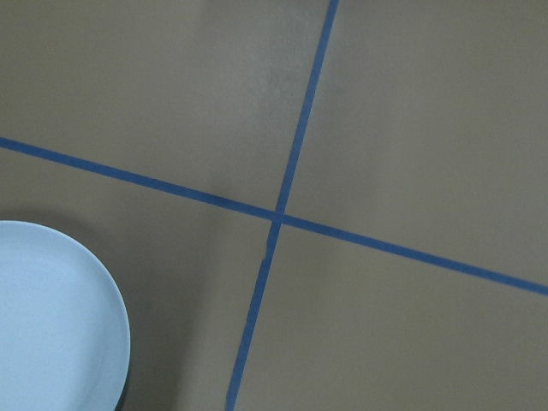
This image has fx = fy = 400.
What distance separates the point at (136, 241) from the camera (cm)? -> Looks like 39.3 cm.
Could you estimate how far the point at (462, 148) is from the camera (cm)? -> 44.6 cm, roughly.
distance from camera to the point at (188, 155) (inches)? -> Close to 16.2 in.
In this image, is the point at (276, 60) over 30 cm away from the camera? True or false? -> true
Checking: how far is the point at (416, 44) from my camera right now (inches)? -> It's about 18.1 in away.
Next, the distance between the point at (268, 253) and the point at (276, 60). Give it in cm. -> Around 21.2 cm.
